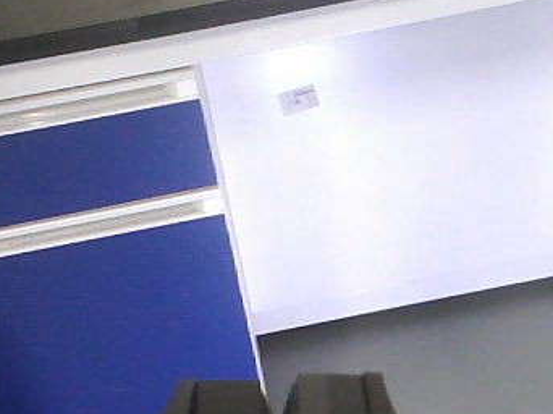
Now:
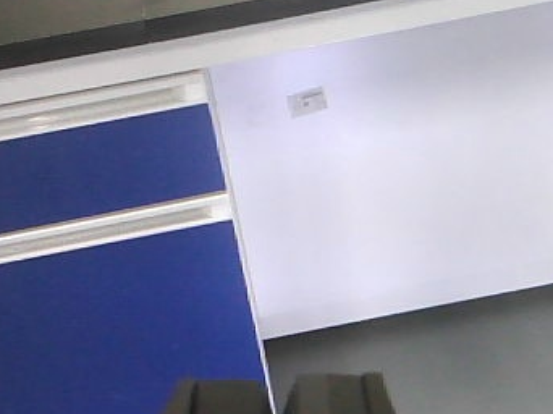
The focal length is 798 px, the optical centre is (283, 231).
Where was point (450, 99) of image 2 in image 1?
[439, 96]
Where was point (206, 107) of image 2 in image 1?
[197, 103]
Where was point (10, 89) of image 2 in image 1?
[4, 86]
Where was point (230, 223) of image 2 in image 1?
[222, 218]
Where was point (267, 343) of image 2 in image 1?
[260, 339]
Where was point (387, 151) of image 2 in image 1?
[378, 147]
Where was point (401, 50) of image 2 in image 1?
[391, 48]
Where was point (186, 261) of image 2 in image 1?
[178, 255]
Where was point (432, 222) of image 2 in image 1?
[423, 218]
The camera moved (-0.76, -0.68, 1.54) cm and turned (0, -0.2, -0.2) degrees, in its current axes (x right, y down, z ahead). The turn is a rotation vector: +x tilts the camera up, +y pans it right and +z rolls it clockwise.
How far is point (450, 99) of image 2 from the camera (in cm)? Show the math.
Same point in image 1: (439, 96)
Lens distortion: small
Without the rotation = (439, 96) rotated by (0, 0.2, 0.2) degrees = (442, 96)
Disparity in x = 442 - 450 = -8 px, too small to triangulate
Estimated depth ≈ 123.6 cm
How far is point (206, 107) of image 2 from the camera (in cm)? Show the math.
Same point in image 1: (197, 103)
Lens distortion: small
Without the rotation = (197, 103) rotated by (0, 0.2, 0.2) degrees = (200, 103)
Disparity in x = 200 - 206 = -6 px, too small to triangulate
Estimated depth ≈ 82.5 cm
